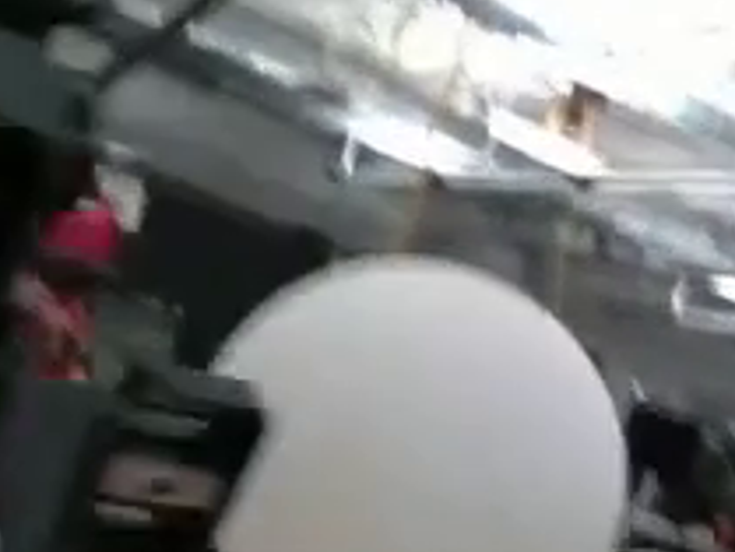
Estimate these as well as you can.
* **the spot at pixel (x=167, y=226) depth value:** 4.37 meters
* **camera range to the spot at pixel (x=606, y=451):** 0.51 meters
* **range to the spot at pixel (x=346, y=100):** 5.15 meters
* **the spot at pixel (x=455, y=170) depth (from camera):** 5.34 meters
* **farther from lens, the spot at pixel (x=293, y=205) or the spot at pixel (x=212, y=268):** The spot at pixel (x=293, y=205)
